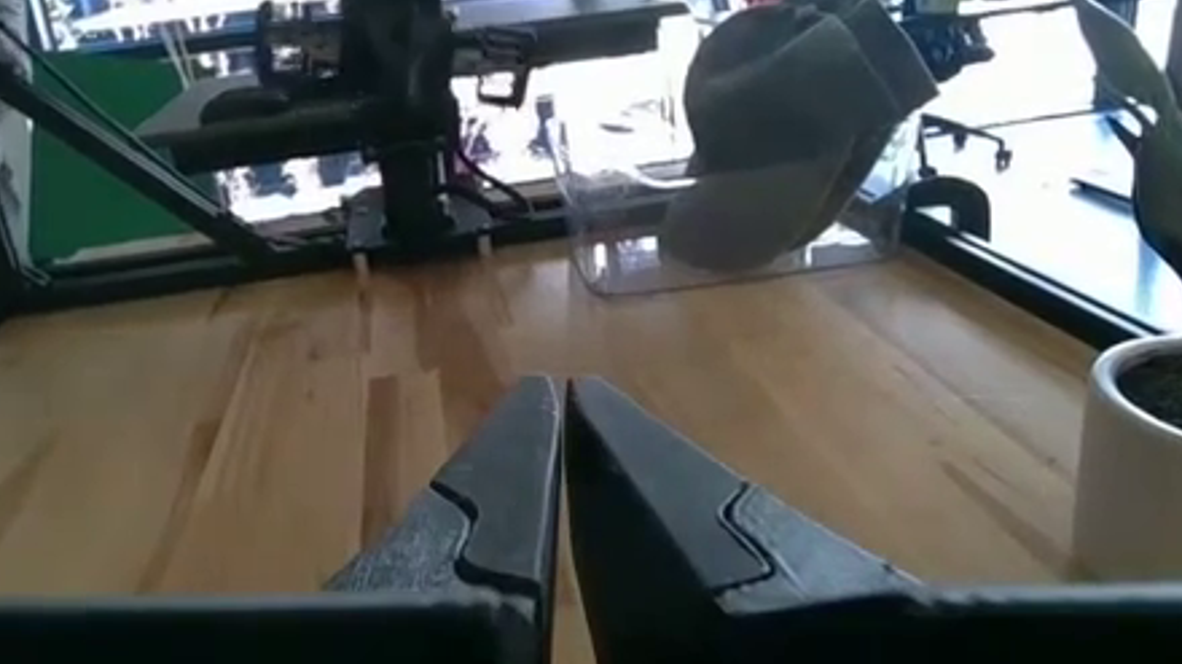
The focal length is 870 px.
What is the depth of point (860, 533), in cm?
36.5
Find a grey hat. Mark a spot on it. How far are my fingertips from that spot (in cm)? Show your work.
Where the fingertips would meet: pixel (573, 408), depth ≈ 10.9 cm
Grey hat: pixel (809, 79), depth ≈ 58.3 cm
Forward = object depth - fingertip depth = 58.3 - 10.9 = 47.4 cm
Right of the fingertips ≈ 20.5 cm
Down from the fingertips ≈ -14.0 cm
Distance = sqrt(forward^2 + right^2 + down^2) = sqrt(47.4^2 + 20.5^2 + (-14.0)^2) = 53.5 cm
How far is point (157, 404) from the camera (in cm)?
56.2
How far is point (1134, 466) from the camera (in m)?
0.300
